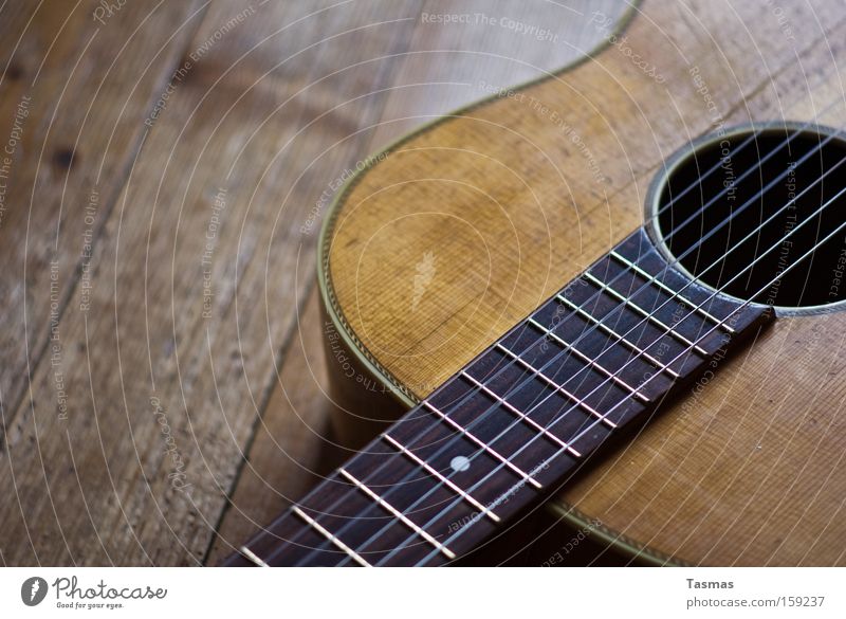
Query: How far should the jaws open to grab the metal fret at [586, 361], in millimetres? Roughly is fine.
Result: 2 mm
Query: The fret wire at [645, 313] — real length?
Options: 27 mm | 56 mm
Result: 56 mm
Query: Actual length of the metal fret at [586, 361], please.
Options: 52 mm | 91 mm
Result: 52 mm
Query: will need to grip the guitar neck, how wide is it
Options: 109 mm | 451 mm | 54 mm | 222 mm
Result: 54 mm
